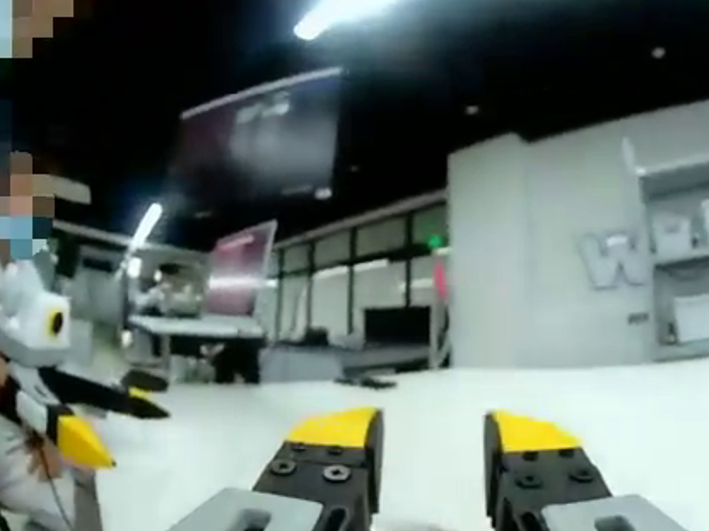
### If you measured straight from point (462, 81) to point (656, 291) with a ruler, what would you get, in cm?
Approx. 228.2 cm.

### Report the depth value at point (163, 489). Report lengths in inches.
Approx. 9.0 in.

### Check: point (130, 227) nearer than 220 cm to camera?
No.

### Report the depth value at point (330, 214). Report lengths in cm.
Approx. 521.8 cm.

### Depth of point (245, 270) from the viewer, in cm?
Approx. 87.1 cm.

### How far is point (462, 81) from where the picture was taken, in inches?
Approx. 102.8 in.

